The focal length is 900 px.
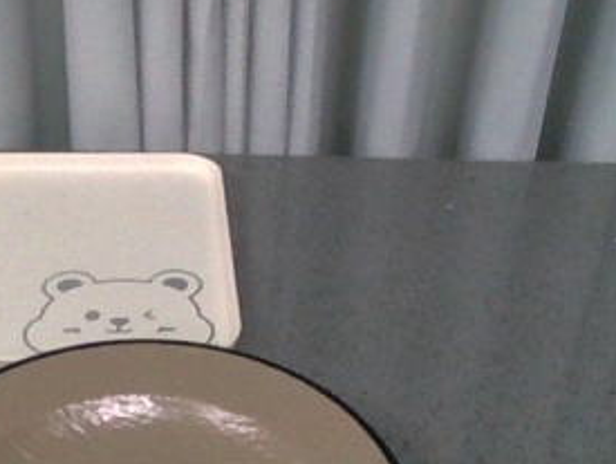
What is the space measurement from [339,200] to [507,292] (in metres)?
0.161

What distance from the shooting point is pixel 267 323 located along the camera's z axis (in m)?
0.544

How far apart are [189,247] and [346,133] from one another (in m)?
0.234

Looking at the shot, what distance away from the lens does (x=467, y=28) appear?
755mm

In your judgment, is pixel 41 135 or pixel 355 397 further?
pixel 41 135

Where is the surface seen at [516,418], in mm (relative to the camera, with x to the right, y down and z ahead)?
(108, 98, 485)

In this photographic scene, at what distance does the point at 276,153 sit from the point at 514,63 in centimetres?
20.6

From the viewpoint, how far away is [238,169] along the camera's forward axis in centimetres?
74.4

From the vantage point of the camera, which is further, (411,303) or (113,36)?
(113,36)

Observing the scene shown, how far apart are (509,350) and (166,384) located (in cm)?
21.6

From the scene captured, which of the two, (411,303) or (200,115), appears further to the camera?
(200,115)

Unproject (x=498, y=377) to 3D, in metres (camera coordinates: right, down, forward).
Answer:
(0.105, 0.082, 0.516)

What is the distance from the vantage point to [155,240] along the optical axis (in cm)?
61.9

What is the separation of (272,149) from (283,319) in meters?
0.255

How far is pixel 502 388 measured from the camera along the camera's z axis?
0.506 meters

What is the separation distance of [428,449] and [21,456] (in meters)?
0.201

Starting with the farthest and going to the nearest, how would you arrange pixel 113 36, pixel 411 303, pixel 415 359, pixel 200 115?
1. pixel 200 115
2. pixel 113 36
3. pixel 411 303
4. pixel 415 359

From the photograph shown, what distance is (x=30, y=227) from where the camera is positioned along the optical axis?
2.043 ft

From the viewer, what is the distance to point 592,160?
0.811 meters

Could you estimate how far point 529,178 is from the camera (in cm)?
76.8

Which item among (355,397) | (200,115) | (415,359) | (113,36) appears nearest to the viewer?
(355,397)

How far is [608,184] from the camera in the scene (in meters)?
0.769

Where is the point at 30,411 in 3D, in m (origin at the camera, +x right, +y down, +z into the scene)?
(-0.129, 0.083, 0.401)
